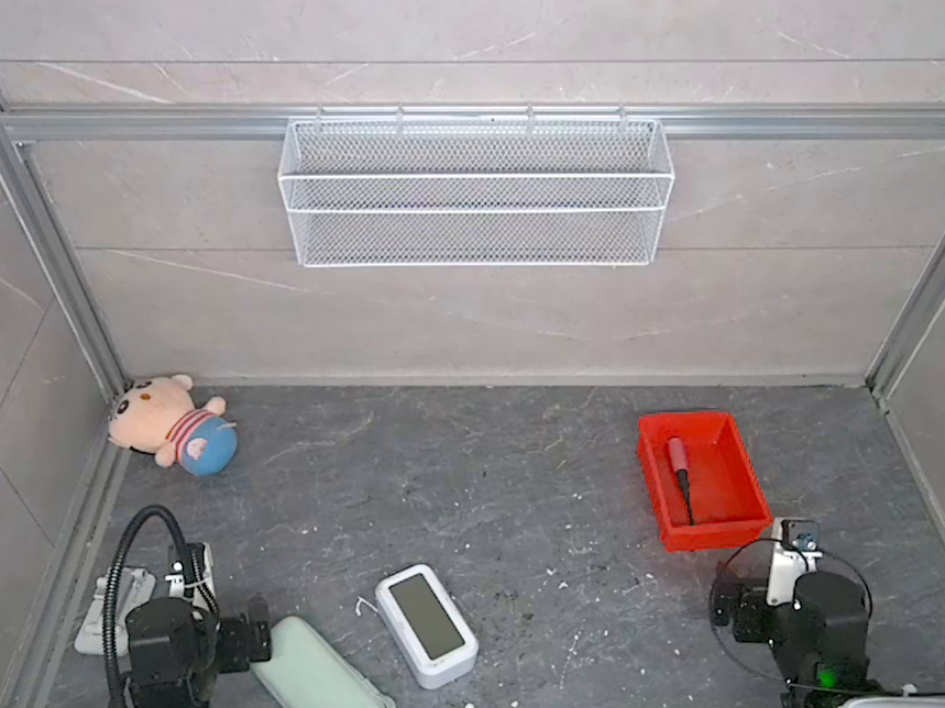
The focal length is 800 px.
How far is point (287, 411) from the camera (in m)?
1.20
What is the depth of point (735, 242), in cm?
108.5
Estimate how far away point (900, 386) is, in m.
1.25
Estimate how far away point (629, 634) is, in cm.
97.0
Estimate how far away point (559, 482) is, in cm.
111.8
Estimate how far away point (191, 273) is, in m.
1.12
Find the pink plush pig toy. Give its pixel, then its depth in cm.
(163, 418), 109.0 cm
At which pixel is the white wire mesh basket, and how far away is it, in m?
(403, 199), 1.032 m
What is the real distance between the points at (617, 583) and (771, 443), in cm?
34.3
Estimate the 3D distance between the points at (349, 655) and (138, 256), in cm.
61.0
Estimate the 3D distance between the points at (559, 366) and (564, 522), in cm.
29.8
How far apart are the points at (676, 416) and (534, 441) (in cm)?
21.3
